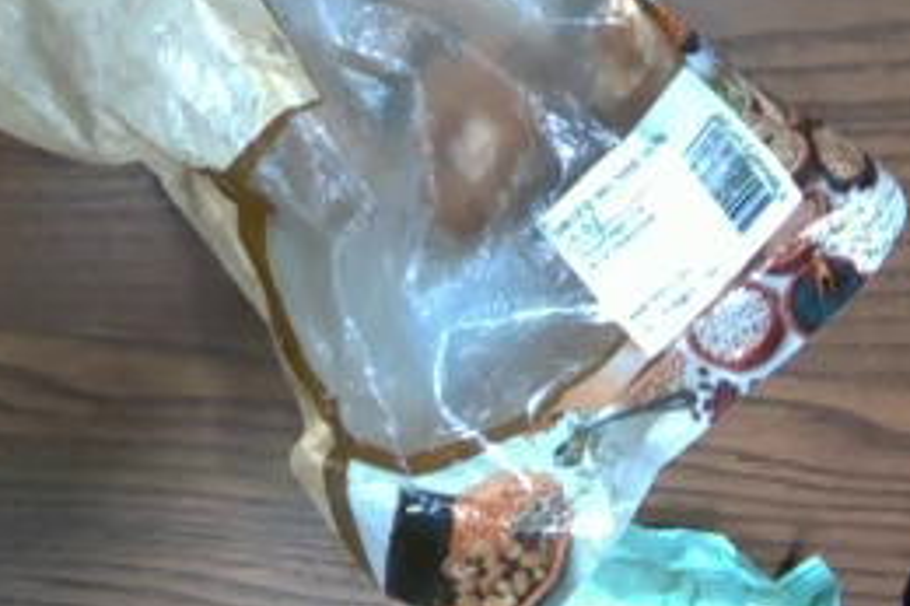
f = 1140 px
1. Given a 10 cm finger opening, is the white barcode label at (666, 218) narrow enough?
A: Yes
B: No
A
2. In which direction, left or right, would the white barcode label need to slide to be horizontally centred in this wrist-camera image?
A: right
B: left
B
